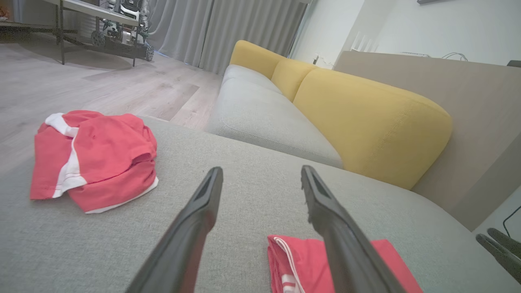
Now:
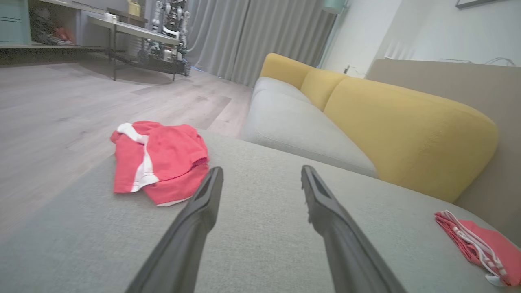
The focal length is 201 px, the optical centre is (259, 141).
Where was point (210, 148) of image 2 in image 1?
[162, 141]
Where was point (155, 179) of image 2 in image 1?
[82, 181]
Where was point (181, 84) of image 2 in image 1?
[143, 70]
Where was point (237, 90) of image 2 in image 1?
[206, 78]
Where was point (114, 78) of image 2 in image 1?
[63, 61]
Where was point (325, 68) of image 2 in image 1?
[295, 58]
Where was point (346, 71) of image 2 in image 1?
[316, 62]
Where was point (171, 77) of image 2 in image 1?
[131, 62]
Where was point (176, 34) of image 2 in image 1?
[136, 14]
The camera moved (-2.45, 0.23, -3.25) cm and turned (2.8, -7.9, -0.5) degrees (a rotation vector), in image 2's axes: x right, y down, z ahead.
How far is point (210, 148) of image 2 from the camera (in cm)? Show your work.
Match in image 1: (162, 141)
Lens distortion: small
Without the rotation = (162, 141) rotated by (-2.8, 7.9, 0.5) degrees = (194, 150)
Parallax in x = 194 − 210 = -16 px
Pixels from centre = 194 − 259 = -65 px
Depth = (focal length × move right − pixels from centre × move ahead) / parallax = (201 × (-2.45) − (-65) × (-3.25)) / (-16) = (-492.45 − 211.25) / (-16) = -703.7 / (-16) = 44.0 cm
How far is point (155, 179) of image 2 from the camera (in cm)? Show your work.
Match in image 1: (82, 181)
Lens distortion: too large to triangulate
Depth ≈ 26.7 cm
